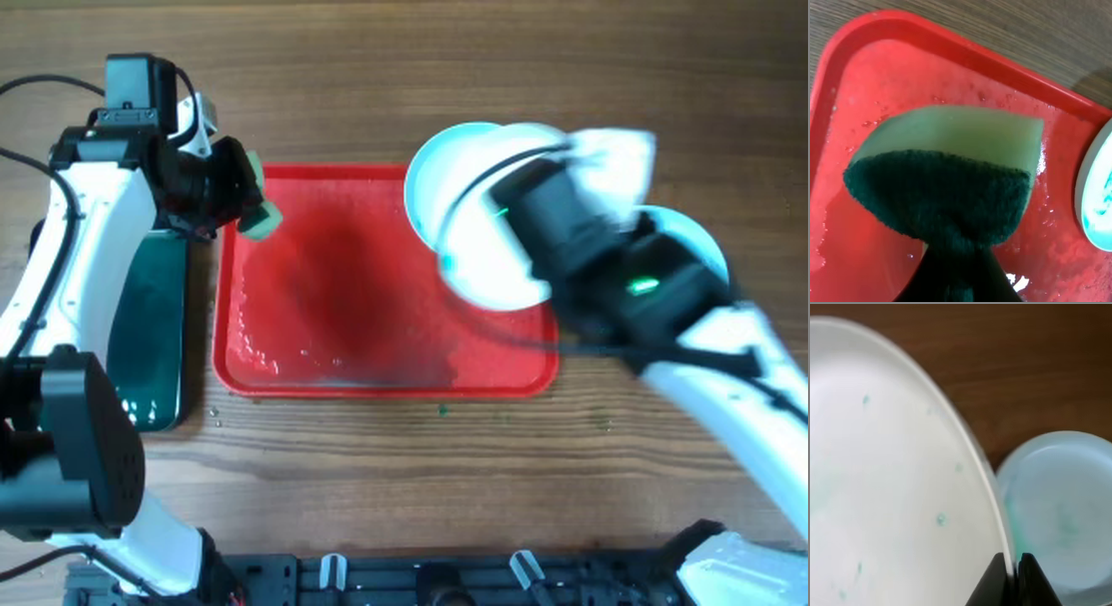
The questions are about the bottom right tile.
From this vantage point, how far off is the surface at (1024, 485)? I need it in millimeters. 329 mm.
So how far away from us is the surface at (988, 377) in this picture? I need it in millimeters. 386 mm.
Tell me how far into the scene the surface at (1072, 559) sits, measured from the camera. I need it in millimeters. 311 mm.
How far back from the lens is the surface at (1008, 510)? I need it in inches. 13 in.
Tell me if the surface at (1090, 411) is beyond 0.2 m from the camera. Yes.
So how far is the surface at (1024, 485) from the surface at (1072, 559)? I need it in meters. 0.09 m.
